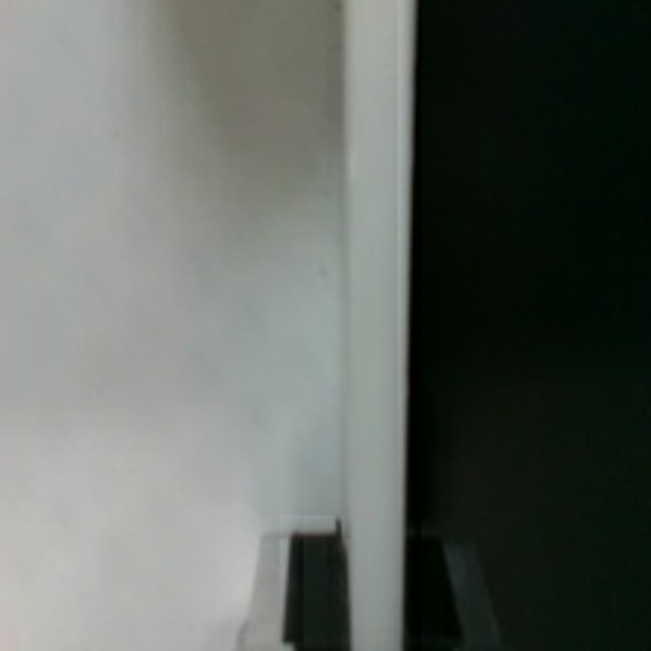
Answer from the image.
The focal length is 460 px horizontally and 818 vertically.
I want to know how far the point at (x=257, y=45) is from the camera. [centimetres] The point at (x=257, y=45) sits about 8.8 centimetres away.
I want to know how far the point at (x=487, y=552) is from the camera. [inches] The point at (x=487, y=552) sits about 3.7 inches away.
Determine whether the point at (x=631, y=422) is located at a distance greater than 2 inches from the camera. yes
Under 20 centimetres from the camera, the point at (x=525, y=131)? yes
